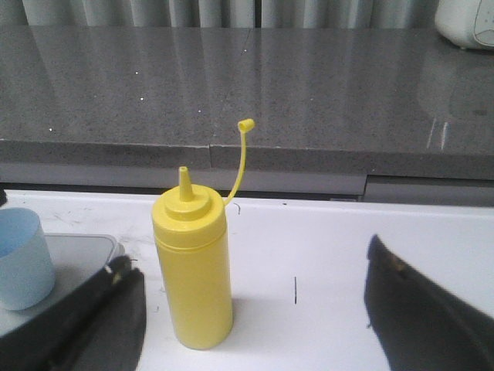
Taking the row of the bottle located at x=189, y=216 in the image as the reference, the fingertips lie below it.
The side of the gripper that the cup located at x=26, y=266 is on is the left.
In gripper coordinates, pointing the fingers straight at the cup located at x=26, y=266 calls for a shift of 8 inches to the left and 5 inches down.
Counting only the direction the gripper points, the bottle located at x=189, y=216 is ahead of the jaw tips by 7 inches.
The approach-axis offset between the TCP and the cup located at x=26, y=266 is 8 inches.
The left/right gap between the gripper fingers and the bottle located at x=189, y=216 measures 2 inches to the left.
